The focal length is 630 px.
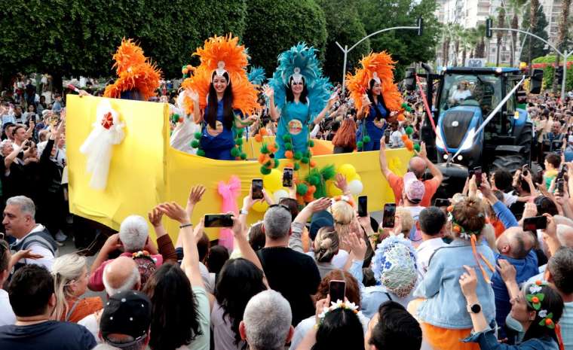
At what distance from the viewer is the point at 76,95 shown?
817 centimetres

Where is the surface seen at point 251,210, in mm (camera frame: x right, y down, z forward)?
(-415, 419, 7430)

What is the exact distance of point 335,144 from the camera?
30.8 feet

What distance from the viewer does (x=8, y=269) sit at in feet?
12.5

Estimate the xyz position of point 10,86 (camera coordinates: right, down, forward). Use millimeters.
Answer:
(-11416, -3685, 26016)

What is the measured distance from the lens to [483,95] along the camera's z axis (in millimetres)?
12141

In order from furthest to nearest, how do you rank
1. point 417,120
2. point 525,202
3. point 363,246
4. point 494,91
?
point 417,120, point 494,91, point 525,202, point 363,246

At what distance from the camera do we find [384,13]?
55.2m

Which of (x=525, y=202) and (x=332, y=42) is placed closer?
(x=525, y=202)

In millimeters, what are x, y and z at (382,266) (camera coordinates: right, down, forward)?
(572, 543, 3738)

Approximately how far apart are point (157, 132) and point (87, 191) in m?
1.64

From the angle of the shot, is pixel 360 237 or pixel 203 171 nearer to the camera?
pixel 360 237

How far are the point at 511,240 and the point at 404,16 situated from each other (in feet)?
178

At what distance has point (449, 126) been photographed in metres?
11.6

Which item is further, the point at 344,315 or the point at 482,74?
the point at 482,74

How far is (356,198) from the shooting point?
27.4 feet

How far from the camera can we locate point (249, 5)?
32.6 meters

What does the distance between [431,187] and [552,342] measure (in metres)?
3.55

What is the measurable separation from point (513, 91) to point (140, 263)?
33.0ft

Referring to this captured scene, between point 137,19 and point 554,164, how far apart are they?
17446mm

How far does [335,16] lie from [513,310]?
41190mm

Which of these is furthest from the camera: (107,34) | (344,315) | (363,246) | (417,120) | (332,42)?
(332,42)

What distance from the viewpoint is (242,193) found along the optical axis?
729cm
